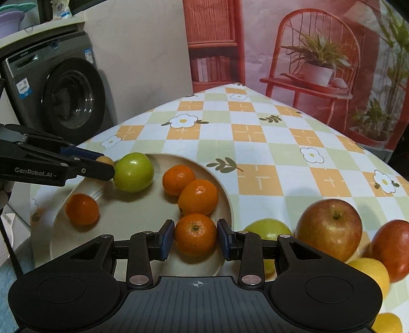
Input: The big red-yellow apple seen at [330, 229] is less than 0.09 m from camera, true? Answer in JSON.
Output: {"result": false}
Input: i need the depth for the plate seen at [133, 225]
Give it in metres. Answer in JSON.
Output: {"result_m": 0.195}
Input: The green fruit seen at [266, 229] and the surface at [273, 217]: which one is nearer to the camera? Answer in JSON.
Output: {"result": "green fruit seen at [266, 229]"}
Input: Which one is closer up, the surface at [209, 19] or the surface at [48, 275]? Answer in JSON.
Output: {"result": "surface at [48, 275]"}
Input: Where along the depth axis is the lone orange seen at [82, 209], counting from the camera? Give it in metres. Answer in JSON.
Output: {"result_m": 0.179}
Input: I'm checking: the surface at [71, 228] further than 0.4 m from the camera? Answer in JSON.
Output: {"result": false}
